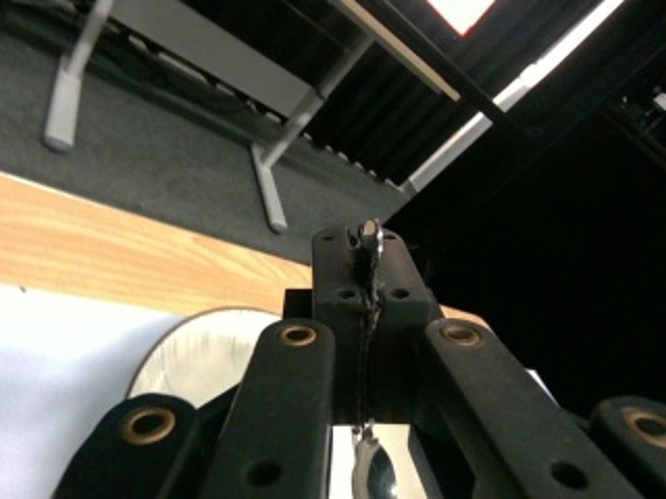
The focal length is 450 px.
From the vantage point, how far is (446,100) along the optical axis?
2476mm

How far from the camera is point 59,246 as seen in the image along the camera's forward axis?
0.263 meters

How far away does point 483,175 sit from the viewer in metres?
1.478

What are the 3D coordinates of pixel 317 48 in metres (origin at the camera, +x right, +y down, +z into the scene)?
(-0.065, -0.819, 1.837)

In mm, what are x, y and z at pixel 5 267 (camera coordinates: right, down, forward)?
(-176, 9, 232)

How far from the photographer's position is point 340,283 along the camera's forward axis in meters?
0.089

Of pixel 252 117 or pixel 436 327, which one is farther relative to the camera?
pixel 252 117

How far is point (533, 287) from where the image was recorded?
4.311ft

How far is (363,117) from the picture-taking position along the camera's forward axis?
2396mm

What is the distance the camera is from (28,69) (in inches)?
50.53

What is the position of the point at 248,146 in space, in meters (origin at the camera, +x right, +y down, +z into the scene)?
(-0.360, -0.438, 1.908)

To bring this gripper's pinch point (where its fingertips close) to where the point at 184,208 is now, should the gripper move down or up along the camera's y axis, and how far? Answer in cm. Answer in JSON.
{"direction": "up", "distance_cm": 13.2}

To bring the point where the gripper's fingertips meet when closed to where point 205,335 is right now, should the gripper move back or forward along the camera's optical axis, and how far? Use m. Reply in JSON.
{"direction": "forward", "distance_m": 0.122}

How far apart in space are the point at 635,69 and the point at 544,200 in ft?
1.322

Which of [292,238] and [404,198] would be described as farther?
[404,198]

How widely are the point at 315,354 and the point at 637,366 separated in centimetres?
125.7

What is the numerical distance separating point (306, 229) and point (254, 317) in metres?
1.524

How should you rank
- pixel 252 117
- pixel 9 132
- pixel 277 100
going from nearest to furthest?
pixel 9 132 → pixel 277 100 → pixel 252 117

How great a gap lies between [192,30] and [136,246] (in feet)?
4.495

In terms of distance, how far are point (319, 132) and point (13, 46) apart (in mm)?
1397

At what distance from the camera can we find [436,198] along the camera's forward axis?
1560 mm

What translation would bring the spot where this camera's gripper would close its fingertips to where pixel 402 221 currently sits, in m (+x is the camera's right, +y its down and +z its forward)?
(0.241, -0.107, 1.506)

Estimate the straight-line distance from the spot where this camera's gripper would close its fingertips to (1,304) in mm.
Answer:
177

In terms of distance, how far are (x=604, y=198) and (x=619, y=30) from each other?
0.501m

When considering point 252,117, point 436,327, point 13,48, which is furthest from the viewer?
point 252,117

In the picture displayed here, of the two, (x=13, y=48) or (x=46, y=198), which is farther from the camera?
(x=13, y=48)

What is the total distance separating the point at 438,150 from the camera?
278.1 cm
